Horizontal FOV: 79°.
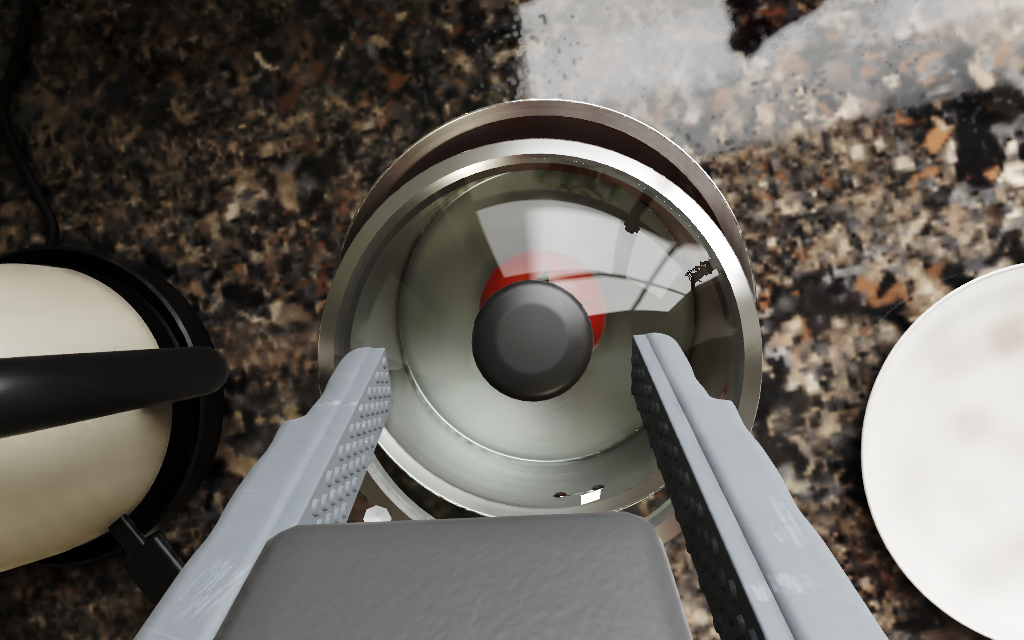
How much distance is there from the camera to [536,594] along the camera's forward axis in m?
0.041

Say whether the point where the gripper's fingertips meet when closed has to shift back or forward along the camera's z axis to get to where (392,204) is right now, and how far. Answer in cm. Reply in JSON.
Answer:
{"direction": "forward", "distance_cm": 9.4}

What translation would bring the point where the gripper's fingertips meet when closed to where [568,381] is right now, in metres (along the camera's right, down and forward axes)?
(0.019, 0.007, 0.036)

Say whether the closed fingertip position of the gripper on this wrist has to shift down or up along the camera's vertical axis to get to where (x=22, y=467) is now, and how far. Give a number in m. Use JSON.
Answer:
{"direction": "down", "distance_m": 0.046}

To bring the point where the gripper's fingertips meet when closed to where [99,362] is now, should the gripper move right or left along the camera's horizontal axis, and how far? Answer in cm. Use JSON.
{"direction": "left", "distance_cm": 14.1}

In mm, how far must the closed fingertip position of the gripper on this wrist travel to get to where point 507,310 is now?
42

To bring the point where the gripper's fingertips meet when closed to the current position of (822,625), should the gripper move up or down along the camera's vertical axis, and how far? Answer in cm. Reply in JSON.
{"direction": "down", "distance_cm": 2.4}

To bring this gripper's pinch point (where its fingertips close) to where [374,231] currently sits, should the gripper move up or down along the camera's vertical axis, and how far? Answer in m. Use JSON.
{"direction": "up", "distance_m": 0.050}

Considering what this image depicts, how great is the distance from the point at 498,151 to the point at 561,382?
0.110 meters

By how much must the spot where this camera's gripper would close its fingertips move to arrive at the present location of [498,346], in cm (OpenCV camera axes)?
(-0.4, -0.4, 3.7)

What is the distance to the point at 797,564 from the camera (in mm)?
84

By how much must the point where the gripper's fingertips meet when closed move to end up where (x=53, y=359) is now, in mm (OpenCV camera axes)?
(-146, -1, 31)

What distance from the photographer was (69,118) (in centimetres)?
37.5

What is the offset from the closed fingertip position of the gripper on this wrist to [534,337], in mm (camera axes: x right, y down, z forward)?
(8, -7, 37)

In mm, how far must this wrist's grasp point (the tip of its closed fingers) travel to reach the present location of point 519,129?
153

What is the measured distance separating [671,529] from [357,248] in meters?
0.168

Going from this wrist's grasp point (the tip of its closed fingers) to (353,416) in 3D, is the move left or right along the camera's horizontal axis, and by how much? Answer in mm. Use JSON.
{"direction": "left", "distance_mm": 33}

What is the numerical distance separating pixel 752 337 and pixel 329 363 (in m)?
0.170

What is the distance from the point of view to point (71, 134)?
375 millimetres

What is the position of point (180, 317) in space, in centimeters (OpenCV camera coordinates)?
(-18.5, -0.1, 34.7)
